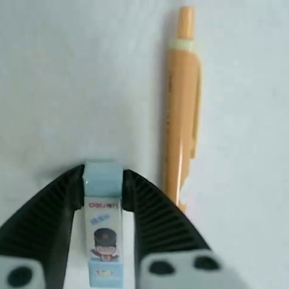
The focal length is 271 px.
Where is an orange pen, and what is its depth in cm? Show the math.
Position in the image: (181, 108)
Edge pixels: (165, 108), (199, 109)
Apparent size = √((199 − 165)² + (109 − 108)²) = 34 px
Actual size ≈ 1.8 cm
Depth = focal length × actual size ÷ apparent size = 271 × 1.8 ÷ 34 = 14.3 cm
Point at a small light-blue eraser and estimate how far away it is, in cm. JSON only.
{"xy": [103, 231], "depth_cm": 13.8}
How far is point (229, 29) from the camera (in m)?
0.130
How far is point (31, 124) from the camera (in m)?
0.136
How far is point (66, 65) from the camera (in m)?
0.127
